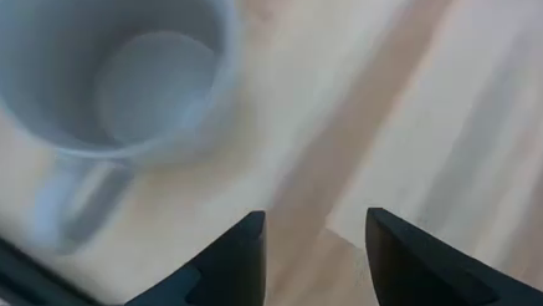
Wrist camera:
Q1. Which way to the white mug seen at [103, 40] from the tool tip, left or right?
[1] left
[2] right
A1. 1

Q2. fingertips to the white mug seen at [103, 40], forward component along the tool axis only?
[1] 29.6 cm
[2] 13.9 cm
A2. 2

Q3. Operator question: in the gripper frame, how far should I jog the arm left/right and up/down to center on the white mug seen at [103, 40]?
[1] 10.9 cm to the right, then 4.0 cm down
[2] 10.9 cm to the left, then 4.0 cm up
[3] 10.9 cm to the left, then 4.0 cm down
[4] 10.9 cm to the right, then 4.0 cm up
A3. 2

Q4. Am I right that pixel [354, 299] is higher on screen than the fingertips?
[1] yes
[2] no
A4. 2

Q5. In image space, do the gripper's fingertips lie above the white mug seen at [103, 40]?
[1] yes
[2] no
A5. 2

